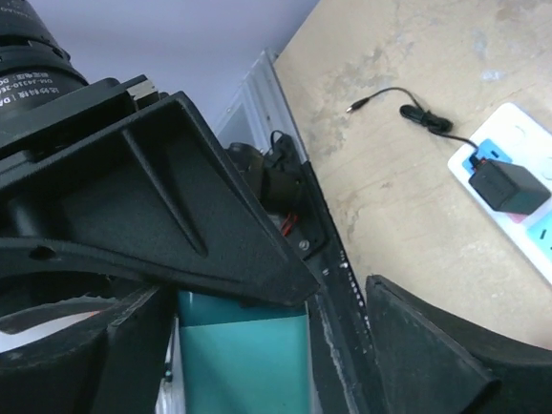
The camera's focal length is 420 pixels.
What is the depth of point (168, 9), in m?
0.64
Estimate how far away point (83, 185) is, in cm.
12.3
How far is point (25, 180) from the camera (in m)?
0.11
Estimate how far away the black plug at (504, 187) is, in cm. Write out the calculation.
Real size ≈ 6.3 cm
Endpoints: (469, 180), (550, 197)
Size in pixels = sqrt((550 - 469)^2 + (197 - 180)^2) = 83 px
Depth = focal length * real size / size in pixels = 420 * 6.3 / 83 = 31.9 cm
